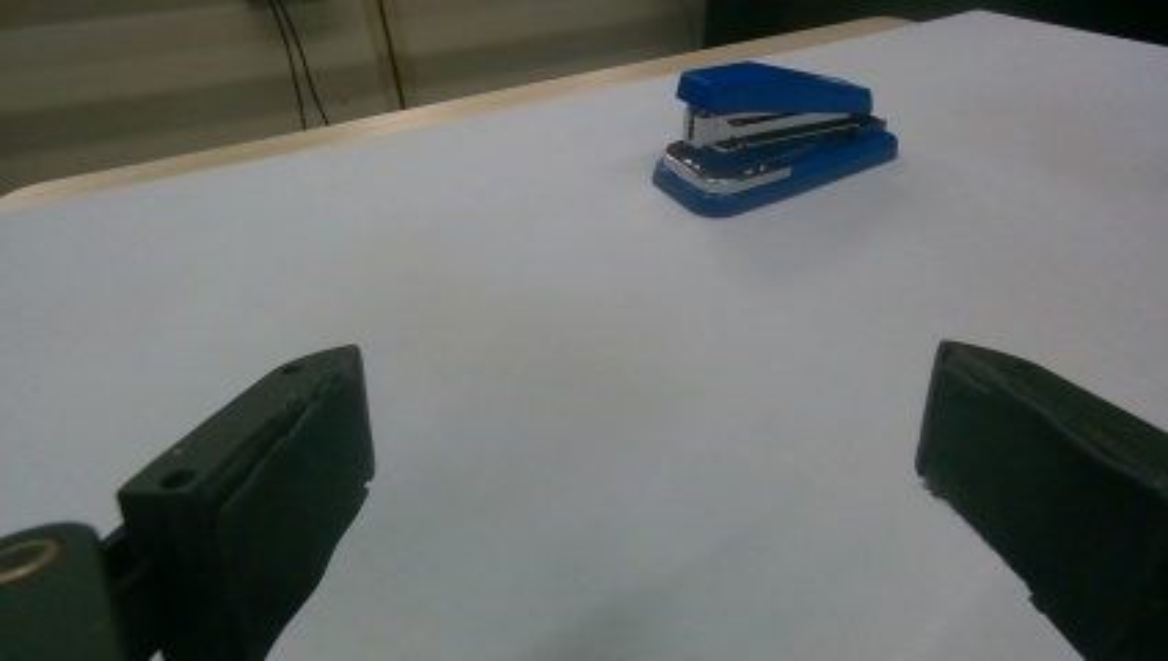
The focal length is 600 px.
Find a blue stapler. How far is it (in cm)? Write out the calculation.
Position in the image: (783, 130)
Edge pixels: (659, 160), (865, 91)
Span in the image = √((865 − 659)² + (160 − 91)²) = 217 px
Real span ≈ 11.2 cm
Distance from the camera = focal length × real span ÷ span in the image = 600 × 11.2 ÷ 217 = 31.0 cm
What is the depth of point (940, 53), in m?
0.459
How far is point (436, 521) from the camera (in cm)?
16.5
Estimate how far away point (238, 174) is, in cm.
33.6
